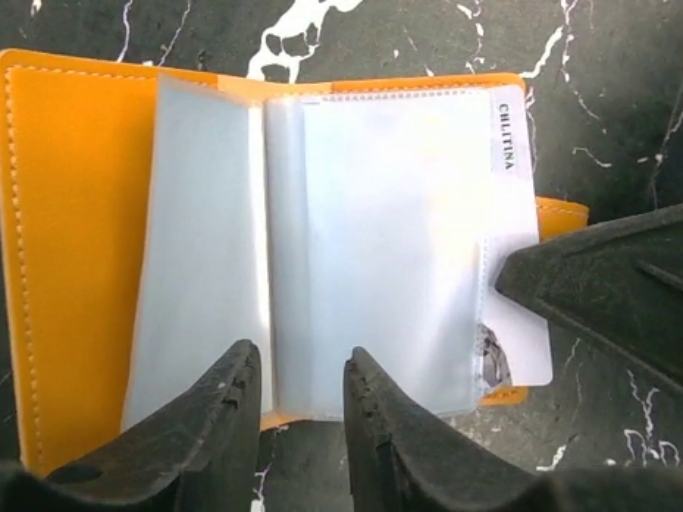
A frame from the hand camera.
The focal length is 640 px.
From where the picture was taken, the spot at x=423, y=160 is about 0.178 m away.
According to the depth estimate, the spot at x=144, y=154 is 0.146 m from the camera.
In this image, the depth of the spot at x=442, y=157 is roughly 0.179 m.
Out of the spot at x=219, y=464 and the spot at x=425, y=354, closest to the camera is the spot at x=219, y=464.
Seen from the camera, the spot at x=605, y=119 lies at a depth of 0.206 m.
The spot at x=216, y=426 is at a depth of 0.094 m.
